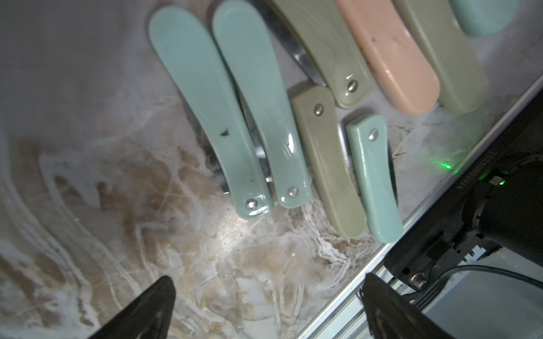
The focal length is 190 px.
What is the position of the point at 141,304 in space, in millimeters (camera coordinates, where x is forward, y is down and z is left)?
(74, 47, 49)

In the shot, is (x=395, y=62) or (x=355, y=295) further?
(x=355, y=295)

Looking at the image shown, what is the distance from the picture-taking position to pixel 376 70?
100 mm

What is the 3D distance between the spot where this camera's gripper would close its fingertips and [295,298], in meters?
0.078

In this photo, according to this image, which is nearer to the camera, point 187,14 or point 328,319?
point 187,14

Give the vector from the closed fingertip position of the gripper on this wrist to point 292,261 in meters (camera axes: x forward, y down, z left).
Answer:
(0.046, 0.009, -0.018)

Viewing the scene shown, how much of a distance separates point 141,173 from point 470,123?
0.706ft

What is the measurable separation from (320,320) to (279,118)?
6.88 inches

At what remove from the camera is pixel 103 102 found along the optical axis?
8.3 cm

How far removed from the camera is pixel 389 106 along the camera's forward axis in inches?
4.65

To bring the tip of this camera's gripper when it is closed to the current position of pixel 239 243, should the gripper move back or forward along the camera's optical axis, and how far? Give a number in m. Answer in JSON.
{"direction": "forward", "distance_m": 0.029}

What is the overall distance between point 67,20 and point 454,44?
0.186 meters

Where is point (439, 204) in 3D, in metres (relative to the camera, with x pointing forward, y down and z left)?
(0.154, 0.022, -0.139)

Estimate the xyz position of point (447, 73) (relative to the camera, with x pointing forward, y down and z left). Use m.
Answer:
(0.113, -0.057, -0.106)

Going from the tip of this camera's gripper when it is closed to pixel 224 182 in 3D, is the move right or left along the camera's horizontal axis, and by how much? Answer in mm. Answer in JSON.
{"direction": "left", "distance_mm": 24}

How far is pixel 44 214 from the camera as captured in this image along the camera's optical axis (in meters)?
0.093

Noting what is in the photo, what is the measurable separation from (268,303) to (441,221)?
0.495 ft

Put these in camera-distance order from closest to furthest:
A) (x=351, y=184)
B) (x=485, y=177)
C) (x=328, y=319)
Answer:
(x=351, y=184) → (x=485, y=177) → (x=328, y=319)

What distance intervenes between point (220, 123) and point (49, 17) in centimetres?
6.9

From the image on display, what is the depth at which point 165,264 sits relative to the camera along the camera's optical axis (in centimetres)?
11.7

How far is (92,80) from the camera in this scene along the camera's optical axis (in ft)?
0.261

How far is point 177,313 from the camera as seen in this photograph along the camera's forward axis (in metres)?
0.132

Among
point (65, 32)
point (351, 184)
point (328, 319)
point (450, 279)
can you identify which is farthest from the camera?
point (450, 279)

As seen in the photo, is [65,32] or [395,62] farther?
[395,62]

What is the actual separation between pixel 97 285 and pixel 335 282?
0.547 ft

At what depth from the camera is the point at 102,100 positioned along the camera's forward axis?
83 millimetres

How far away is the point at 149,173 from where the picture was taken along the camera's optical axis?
97 mm
